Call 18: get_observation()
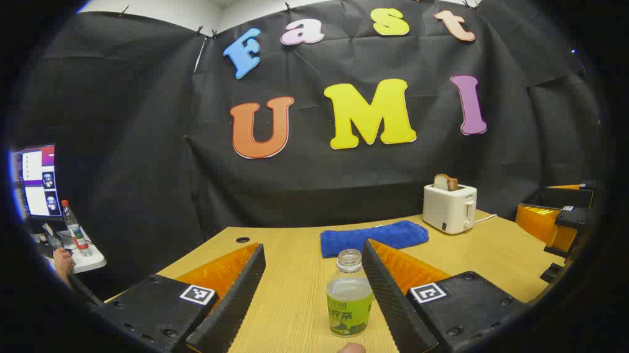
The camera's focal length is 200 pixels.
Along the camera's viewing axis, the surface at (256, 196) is 0.732 m out.
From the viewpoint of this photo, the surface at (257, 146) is 0.722 m away.
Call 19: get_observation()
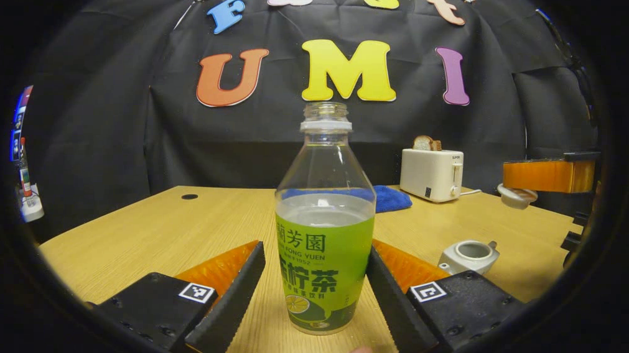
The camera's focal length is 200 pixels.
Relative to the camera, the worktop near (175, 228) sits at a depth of 0.286 m.
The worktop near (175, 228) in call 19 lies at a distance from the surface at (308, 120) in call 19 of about 0.340 m.
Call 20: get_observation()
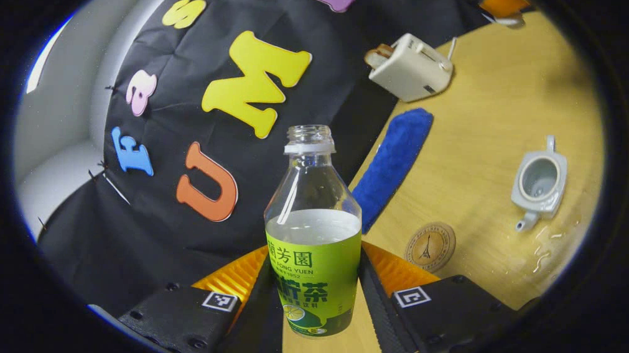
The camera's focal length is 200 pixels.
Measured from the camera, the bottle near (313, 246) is 0.089 m away.
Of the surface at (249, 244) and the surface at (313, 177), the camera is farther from the surface at (249, 244).
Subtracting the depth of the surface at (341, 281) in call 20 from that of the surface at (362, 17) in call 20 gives 0.297 m.
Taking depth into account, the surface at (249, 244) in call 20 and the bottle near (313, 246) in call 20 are 0.679 m apart.
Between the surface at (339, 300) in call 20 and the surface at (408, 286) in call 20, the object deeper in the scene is the surface at (339, 300) in call 20.
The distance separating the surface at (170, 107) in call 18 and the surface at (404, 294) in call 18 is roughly 0.995 m.
